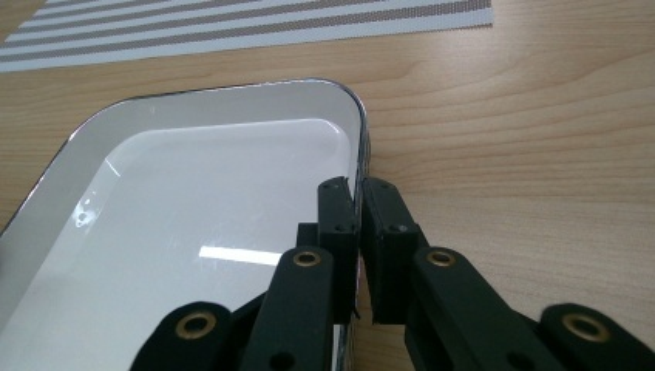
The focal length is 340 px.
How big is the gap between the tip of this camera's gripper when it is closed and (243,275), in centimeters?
5.1

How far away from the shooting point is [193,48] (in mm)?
248

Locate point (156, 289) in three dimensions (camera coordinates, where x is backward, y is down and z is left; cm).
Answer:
(-13.5, 4.2, 6.9)

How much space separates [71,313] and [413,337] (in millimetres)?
148

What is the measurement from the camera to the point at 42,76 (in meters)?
0.281

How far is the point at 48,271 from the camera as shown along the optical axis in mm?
164

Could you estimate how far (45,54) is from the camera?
0.993ft

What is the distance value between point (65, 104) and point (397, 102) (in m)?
0.244

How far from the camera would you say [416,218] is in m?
0.136

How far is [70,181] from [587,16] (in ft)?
0.923

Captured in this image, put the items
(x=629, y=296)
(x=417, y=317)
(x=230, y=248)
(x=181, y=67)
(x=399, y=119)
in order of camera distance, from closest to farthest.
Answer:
(x=417, y=317), (x=629, y=296), (x=230, y=248), (x=399, y=119), (x=181, y=67)

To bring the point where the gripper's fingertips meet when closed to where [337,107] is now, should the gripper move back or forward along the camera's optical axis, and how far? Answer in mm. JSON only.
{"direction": "forward", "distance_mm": 40}

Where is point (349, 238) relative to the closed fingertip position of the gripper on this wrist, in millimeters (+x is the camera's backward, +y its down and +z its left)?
(37, 5, 4)

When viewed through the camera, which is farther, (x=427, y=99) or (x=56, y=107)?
(x=56, y=107)

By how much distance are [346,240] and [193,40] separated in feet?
0.792

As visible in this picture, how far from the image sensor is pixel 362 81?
187 mm

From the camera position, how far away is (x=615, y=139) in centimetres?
13.4

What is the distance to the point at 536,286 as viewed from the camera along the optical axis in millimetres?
112

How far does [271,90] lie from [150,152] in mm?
82

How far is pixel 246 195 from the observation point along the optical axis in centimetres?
15.8

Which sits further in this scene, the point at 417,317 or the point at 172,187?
the point at 172,187

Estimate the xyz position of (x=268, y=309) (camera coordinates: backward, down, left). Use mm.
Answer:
(-54, 20, 9)

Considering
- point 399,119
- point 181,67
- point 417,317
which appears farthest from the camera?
point 181,67

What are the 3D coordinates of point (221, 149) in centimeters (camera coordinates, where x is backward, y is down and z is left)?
(-17.7, -1.9, 5.6)

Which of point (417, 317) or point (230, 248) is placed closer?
point (417, 317)

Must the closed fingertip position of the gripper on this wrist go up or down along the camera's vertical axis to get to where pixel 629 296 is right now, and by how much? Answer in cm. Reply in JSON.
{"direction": "down", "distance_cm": 2.8}

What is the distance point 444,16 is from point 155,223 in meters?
0.199
